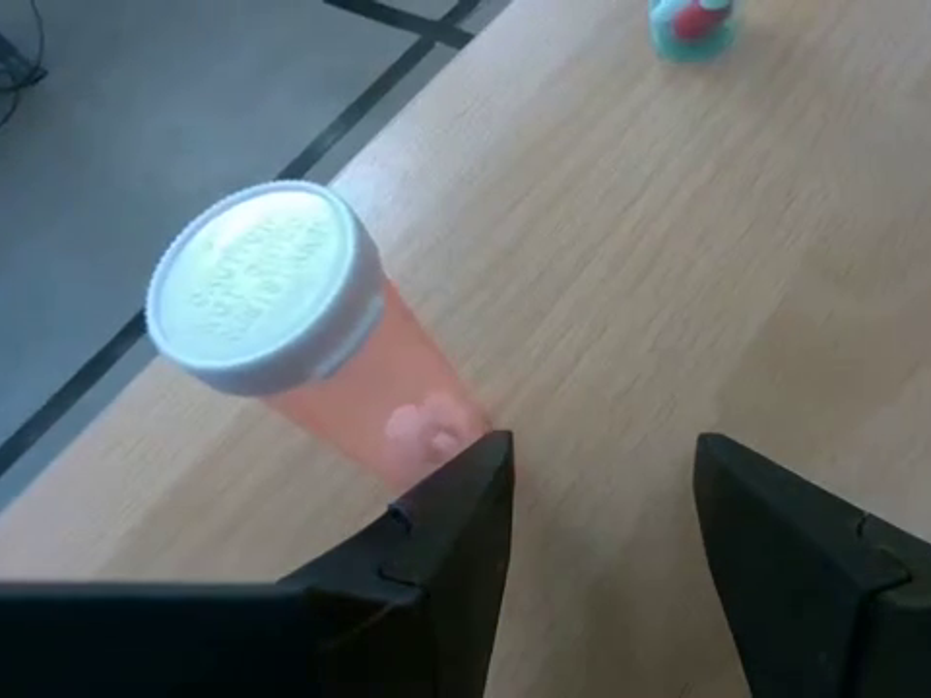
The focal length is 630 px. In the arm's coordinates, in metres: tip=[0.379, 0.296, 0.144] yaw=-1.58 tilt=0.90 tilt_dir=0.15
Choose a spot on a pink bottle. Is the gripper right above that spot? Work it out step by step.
Pink bottle: pixel (313, 338)
Spot straight below the gripper: (619, 472)
Error right in the picture ≈ -0.026 m
Error up in the picture ≈ -0.004 m
Picture right, in the arm's axes = (cos(yaw), sin(yaw)) = (cos(-1.58), sin(-1.58)) = (-0.009, -1.000)
Picture up, in the arm's axes = (-sin(yaw), cos(yaw)) = (1.000, -0.009)
Move = error right × picture right + error up × picture up = -0.026 × (-0.009, -1.000) + (-0.004) × (1.000, -0.009) = (-0.004, 0.026) m
New position = tip + move = (0.379, 0.296) + (-0.004, 0.026) = (0.375, 0.322) m
Length of the move = √((-0.004)² + 0.026²) = 0.026 m
Lined up (within 0.02 m)? 0.026 ≥ 0.02, so no
